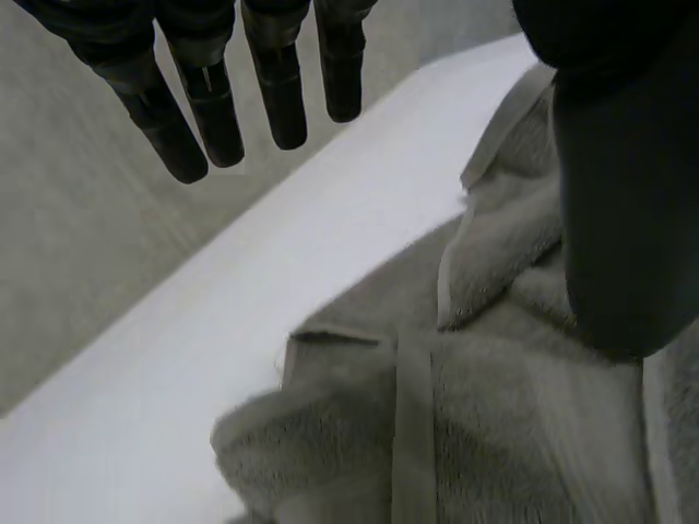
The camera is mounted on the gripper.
Prompt: What's the camera depth reading for the towel at 492,415, in centimetres? Number only.
Response: 19.0

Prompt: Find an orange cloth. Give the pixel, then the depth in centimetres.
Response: not found

